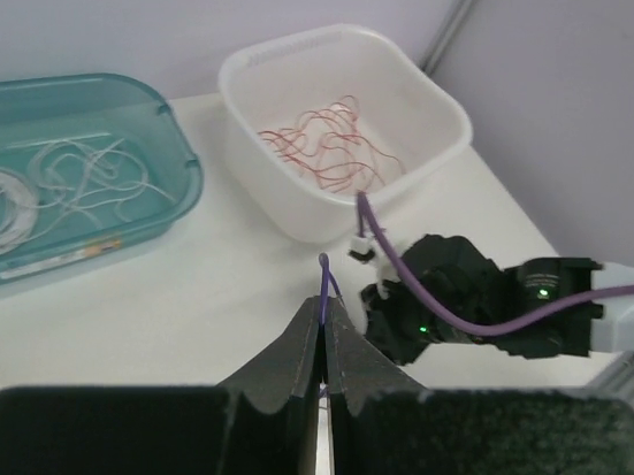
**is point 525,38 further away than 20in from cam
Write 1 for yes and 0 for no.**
1

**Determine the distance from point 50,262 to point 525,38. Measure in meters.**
Roughly 0.855m.

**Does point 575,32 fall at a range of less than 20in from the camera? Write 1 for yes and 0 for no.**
0

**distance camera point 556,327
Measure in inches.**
Roughly 14.4in.

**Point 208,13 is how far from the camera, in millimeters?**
Roughly 645mm.

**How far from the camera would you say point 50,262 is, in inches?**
Roughly 19.8in.

